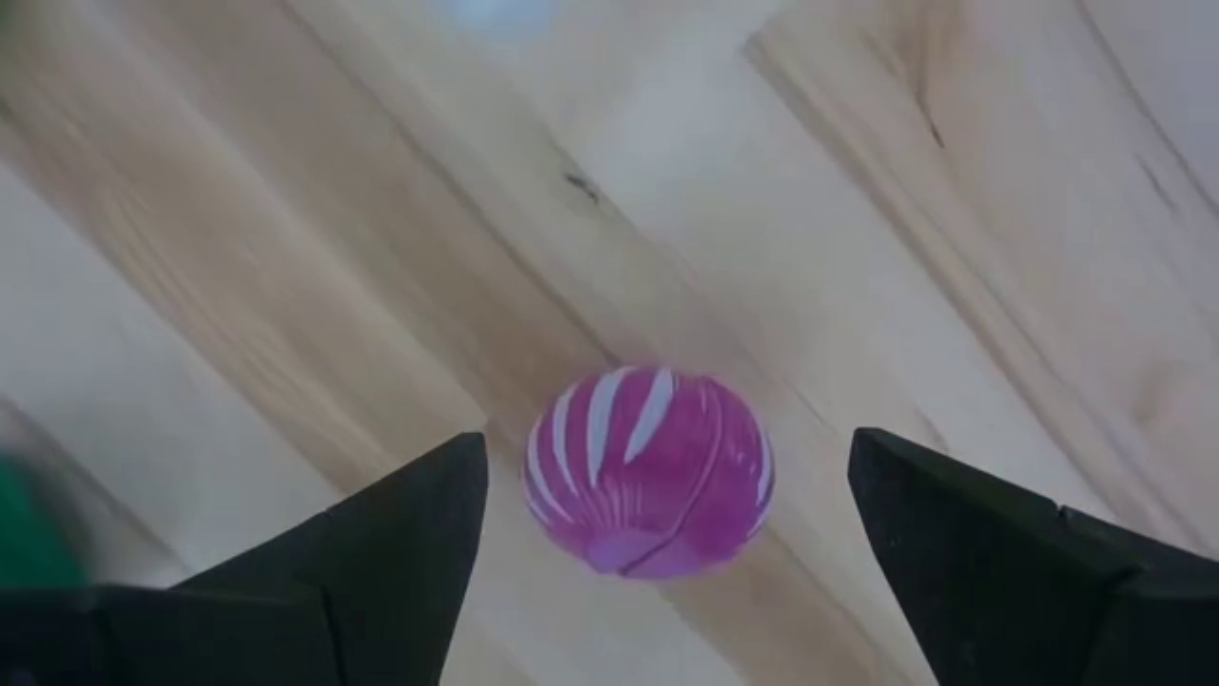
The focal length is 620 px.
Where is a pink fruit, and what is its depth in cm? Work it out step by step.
Position in the image: (650, 465)
Edge pixels: (522, 473), (772, 473)
Apparent size = 772 - 522 = 250 px
Physical size ~ 5.3 cm
Depth = focal length * physical size / apparent size = 620 * 5.3 / 250 = 13.1 cm
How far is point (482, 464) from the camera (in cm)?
10.4
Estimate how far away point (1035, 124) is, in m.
0.163
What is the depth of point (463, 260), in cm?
16.0
